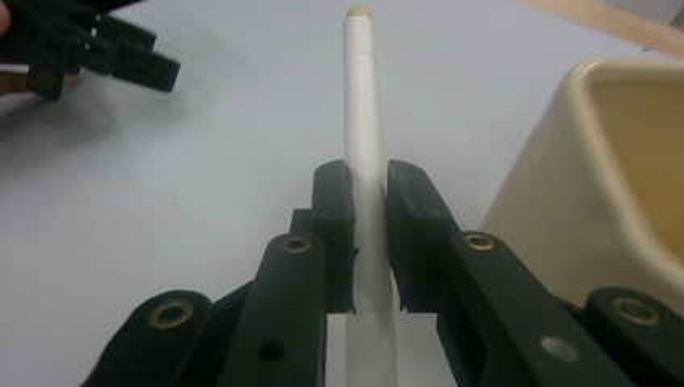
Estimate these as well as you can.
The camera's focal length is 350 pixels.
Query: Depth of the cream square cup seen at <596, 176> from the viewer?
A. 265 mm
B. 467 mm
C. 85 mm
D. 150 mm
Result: C. 85 mm
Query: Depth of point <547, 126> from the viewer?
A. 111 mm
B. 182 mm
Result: A. 111 mm
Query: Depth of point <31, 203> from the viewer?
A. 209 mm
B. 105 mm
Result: A. 209 mm
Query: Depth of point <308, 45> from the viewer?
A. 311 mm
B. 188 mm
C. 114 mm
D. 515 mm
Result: A. 311 mm
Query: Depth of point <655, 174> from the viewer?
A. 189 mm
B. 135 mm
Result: B. 135 mm
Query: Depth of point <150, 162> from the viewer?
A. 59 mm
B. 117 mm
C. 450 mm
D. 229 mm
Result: D. 229 mm
